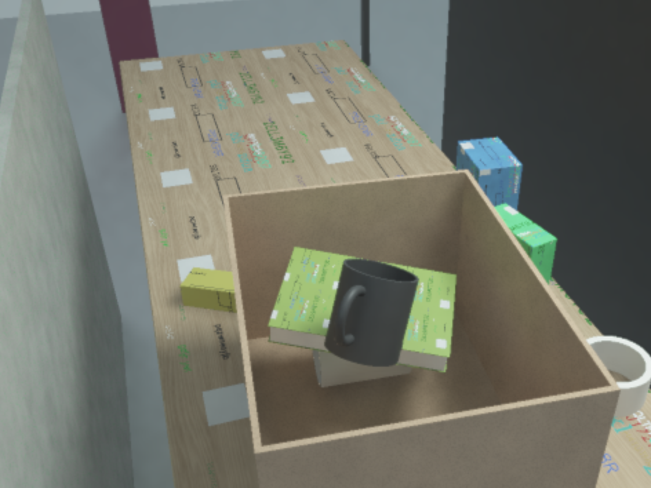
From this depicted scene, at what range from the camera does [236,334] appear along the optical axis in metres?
1.025

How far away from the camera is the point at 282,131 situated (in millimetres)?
1564

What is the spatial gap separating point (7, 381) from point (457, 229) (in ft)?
1.799

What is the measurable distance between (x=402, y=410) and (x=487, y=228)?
239 mm

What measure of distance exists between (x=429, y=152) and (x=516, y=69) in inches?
17.23

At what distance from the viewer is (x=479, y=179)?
1069 millimetres

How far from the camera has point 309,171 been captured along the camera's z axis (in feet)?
4.636

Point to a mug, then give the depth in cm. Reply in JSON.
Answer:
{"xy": [370, 312], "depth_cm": 71.2}

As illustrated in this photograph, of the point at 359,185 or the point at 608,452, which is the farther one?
the point at 359,185

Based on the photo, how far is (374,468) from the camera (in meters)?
0.596

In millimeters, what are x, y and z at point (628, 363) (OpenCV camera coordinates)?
(378, 149, 907)

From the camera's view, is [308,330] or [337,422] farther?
[337,422]

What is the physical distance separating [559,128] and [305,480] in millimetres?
1216

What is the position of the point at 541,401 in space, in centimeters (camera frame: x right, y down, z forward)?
(17.4, 12.7, 59.1)

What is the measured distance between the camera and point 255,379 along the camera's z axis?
3.097 ft

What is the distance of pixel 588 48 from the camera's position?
1.444 m

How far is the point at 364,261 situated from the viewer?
774 millimetres
